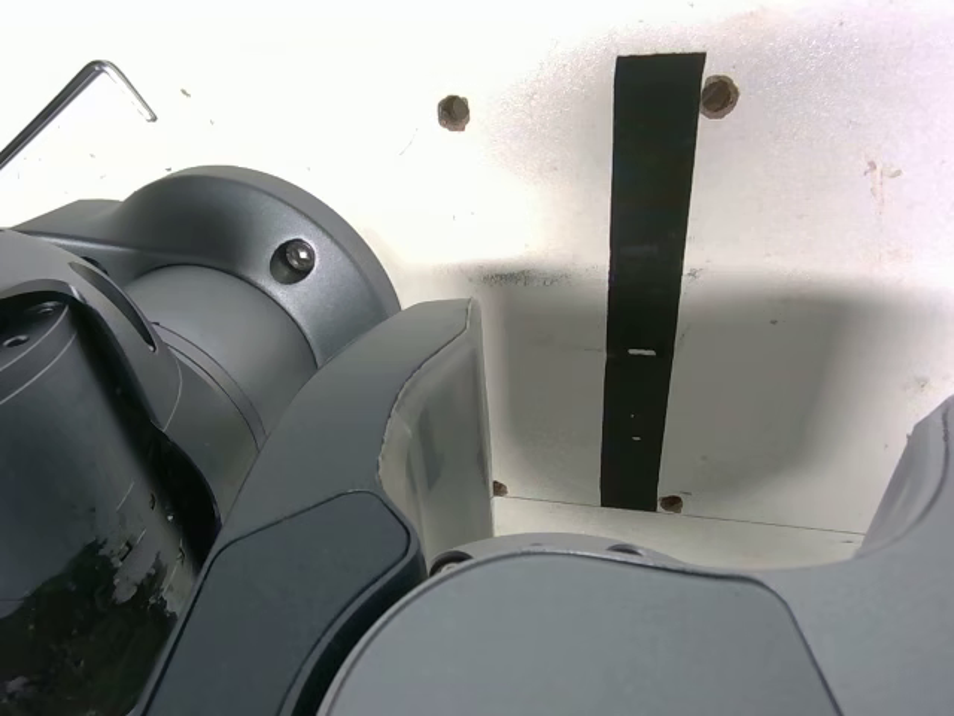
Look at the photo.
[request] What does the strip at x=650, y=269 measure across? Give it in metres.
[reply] Roughly 0.020 metres
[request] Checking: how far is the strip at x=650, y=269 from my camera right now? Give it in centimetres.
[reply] Roughly 16.2 centimetres
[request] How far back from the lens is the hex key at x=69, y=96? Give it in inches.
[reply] Roughly 6.7 inches
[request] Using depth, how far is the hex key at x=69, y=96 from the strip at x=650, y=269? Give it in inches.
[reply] Roughly 6.9 inches
